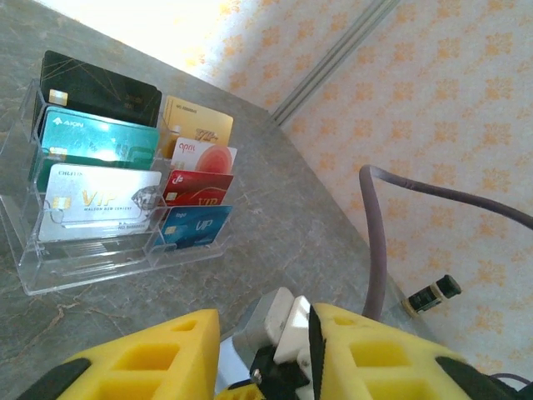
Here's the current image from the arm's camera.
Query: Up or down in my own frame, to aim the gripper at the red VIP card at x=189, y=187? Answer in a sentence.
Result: To aim directly at the red VIP card at x=189, y=187, the end effector must shift, in its own frame, down.
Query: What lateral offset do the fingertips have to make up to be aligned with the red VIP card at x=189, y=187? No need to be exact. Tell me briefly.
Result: About 0.07 m left.
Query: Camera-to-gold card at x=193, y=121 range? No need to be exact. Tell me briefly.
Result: Estimated at 0.31 m.
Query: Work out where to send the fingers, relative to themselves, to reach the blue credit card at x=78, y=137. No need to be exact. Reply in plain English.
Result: 0.13 m left, 0.01 m up and 0.14 m forward from the fingertips.
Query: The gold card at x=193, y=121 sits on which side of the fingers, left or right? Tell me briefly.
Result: My answer: left.
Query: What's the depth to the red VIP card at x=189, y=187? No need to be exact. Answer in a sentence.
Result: It's about 0.31 m away.
